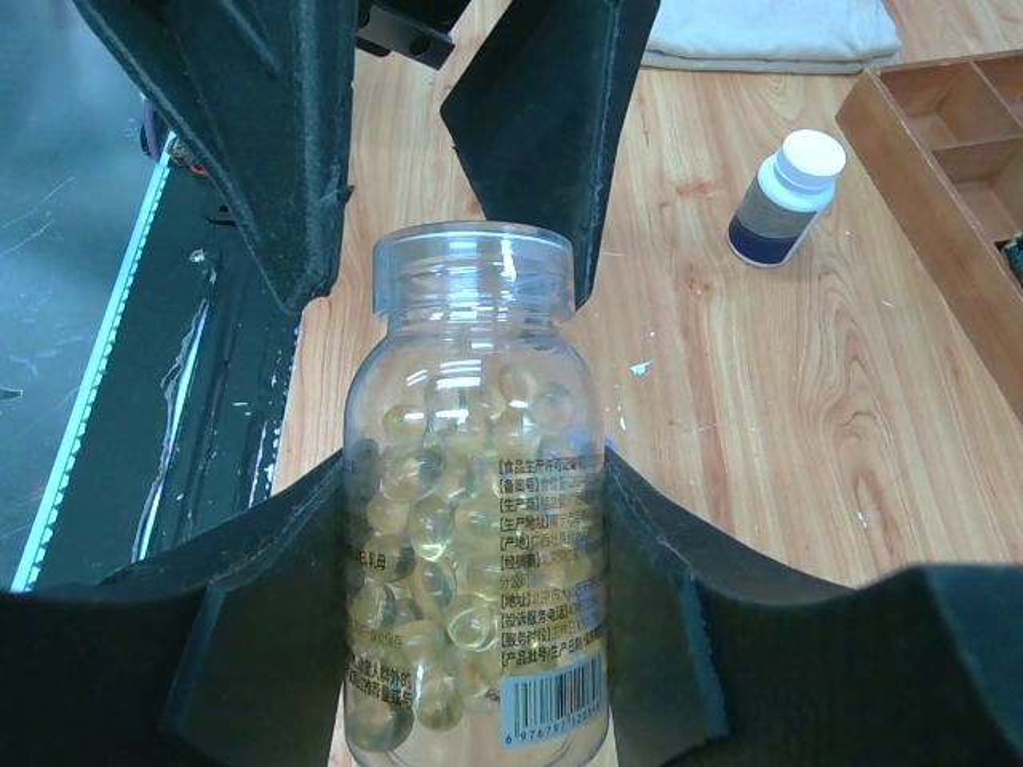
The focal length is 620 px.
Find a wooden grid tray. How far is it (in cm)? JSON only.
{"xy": [935, 190], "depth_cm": 43.2}
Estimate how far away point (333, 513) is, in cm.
11.1
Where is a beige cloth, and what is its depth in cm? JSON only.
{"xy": [740, 35], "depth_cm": 52.9}
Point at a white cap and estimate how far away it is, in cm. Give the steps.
Position in the image: (811, 158)
Edge pixels: (784, 143), (836, 175)
Size in the image = √((836 - 784)² + (175 - 143)²) = 61 px
True size ≈ 3.7 cm
Distance = focal length × true size / size in the image = 620 × 3.7 / 61 = 37.6 cm
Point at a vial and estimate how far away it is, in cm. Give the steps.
Position in the image: (790, 192)
Edge pixels: (741, 257), (830, 136)
Size in the image = √((830 - 741)² + (257 - 136)²) = 150 px
True size ≈ 9.4 cm
Distance = focal length × true size / size in the image = 620 × 9.4 / 150 = 38.9 cm
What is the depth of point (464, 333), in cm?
10.4
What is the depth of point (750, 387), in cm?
40.4
